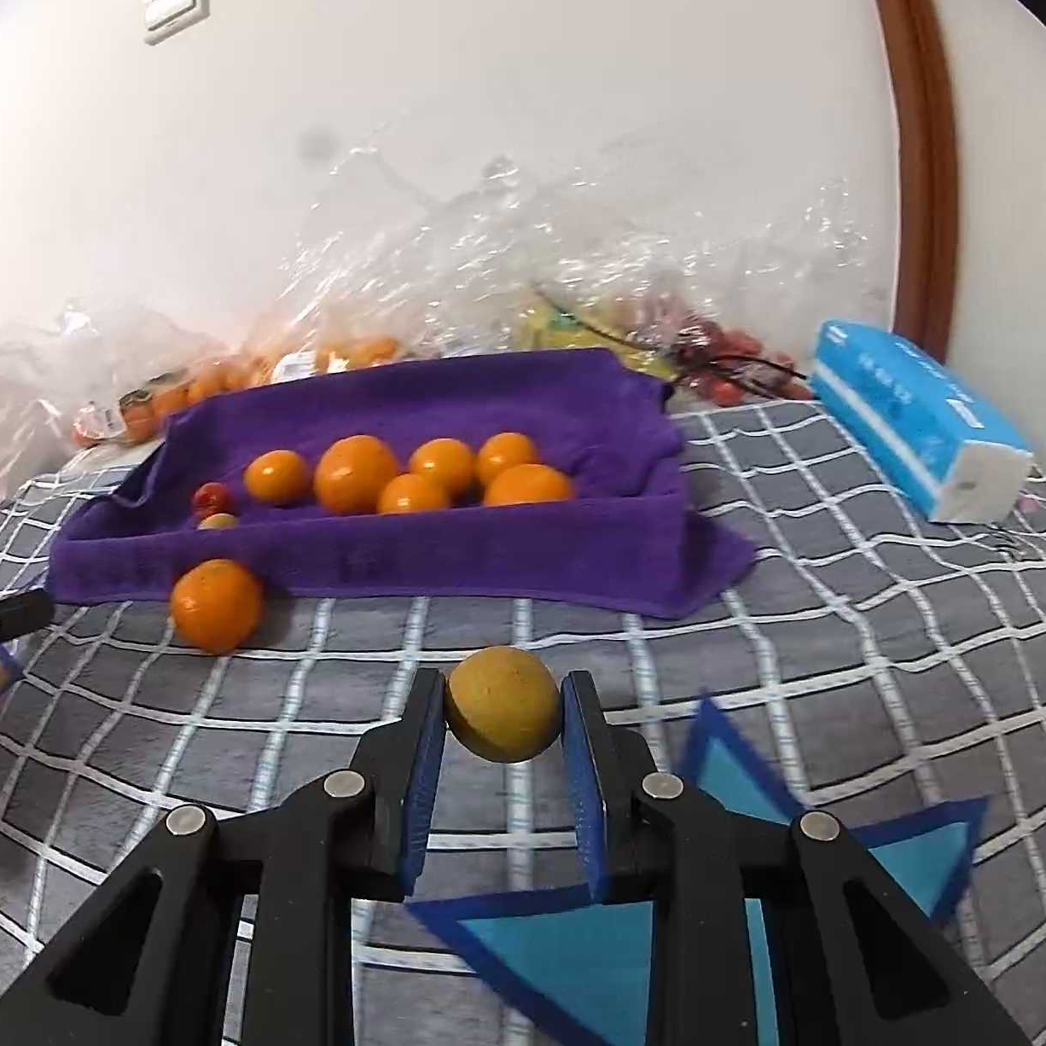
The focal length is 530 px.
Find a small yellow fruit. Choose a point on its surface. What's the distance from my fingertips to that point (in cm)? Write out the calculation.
Where the fingertips would meet: pixel (508, 697), depth ~ 12.9 cm
Small yellow fruit: pixel (501, 702), depth ~ 10.5 cm
Ahead = object depth - fingertip depth = 10.5 - 12.9 = -2.4 cm
Right of the fingertips ~ -0.2 cm
Down from the fingertips ~ -0.6 cm
Total distance = sqrt(ahead**2 + right**2 + down**2) = sqrt((-2.4)**2 + (-0.2)**2 + (-0.6)**2) = 2.5 cm
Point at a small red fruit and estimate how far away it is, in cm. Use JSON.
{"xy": [211, 498], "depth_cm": 27.4}
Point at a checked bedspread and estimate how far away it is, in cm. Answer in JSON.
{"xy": [876, 653], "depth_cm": 15.4}
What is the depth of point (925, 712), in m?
0.13
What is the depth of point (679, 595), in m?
0.19
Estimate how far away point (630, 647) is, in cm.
17.9
